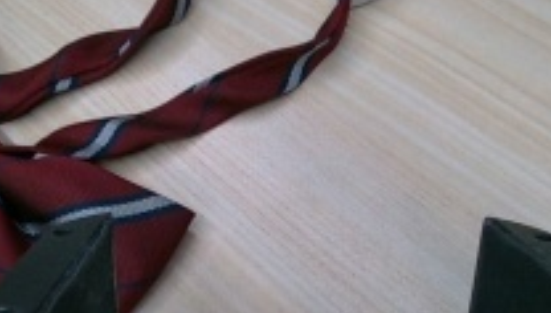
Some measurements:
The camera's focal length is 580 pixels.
Judging from the image, how far is the spot at pixel (80, 96) from the spot at pixel (411, 67)? Give it in metres. No need to be exact. Leave out the unit.

0.10

Tell me: the spot at pixel (210, 290) or the spot at pixel (149, 86), which is nearer the camera?

spot at pixel (210, 290)

How far is the spot at pixel (210, 290) to the spot at pixel (507, 99)? Give it in metres. No need to be exact. Leave out the unit.

0.10

depth of the spot at pixel (480, 184)
Give it in metres. No need to be exact. Leave out the unit.

0.16

camera to the spot at pixel (411, 67) distance pls
Give it in metres. No need to be exact. Leave out the unit.

0.18

Depth reading at the spot at pixel (454, 96)? Give it in metres. No need to be exact. Leave out the unit.

0.17

Estimate the distance that separates the spot at pixel (480, 184) and the spot at pixel (454, 96). Give it in metres. No need to be exact. Leave out the unit.

0.03

Report the depth value at the spot at pixel (80, 96). Give it in metres. No need to be exact. Leave out the unit.

0.17

